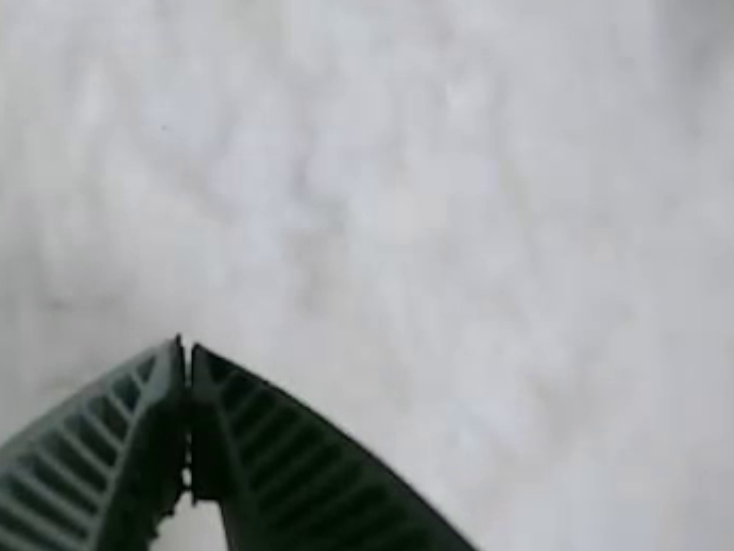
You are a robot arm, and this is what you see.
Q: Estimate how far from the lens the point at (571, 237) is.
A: about 153 millimetres
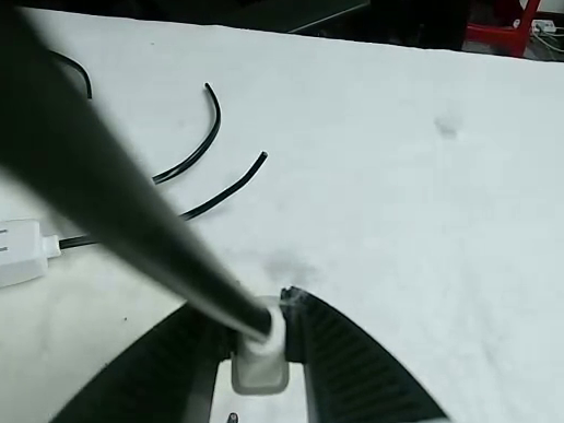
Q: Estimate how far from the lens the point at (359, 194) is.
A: about 312 millimetres
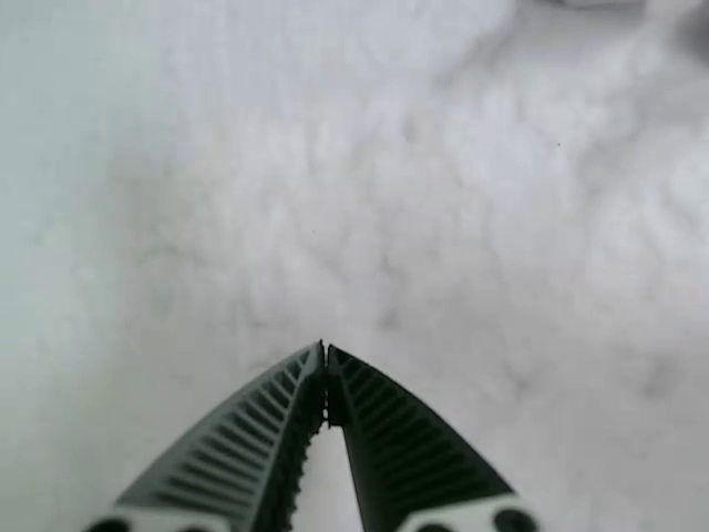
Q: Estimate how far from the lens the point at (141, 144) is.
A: about 185 millimetres
